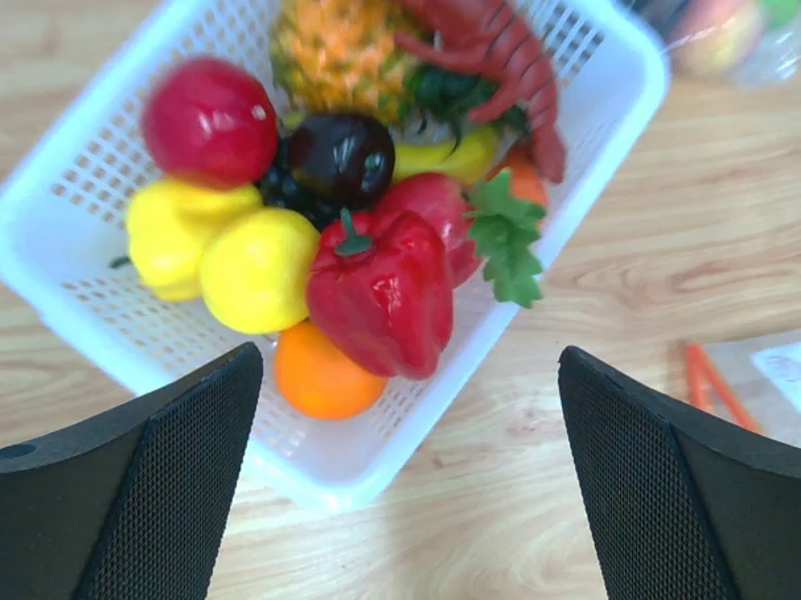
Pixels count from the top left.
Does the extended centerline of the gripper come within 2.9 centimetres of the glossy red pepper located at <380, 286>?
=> no
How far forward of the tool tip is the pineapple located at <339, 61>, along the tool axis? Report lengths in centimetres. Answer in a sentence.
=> The forward offset of the pineapple located at <339, 61> from the gripper's fingertips along the gripper's pointing direction is 21.9 centimetres.
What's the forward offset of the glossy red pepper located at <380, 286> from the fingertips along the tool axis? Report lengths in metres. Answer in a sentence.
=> The approach-axis offset between the TCP and the glossy red pepper located at <380, 286> is 0.079 metres.
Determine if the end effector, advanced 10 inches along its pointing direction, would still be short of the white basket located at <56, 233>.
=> no
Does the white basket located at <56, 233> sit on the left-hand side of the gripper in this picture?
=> yes
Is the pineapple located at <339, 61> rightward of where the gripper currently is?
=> no
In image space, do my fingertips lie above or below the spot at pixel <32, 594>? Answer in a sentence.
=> In the camera image, the fingertips are above the spot at pixel <32, 594>.
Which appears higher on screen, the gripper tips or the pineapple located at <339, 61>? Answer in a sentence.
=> The pineapple located at <339, 61> is higher in the shot.
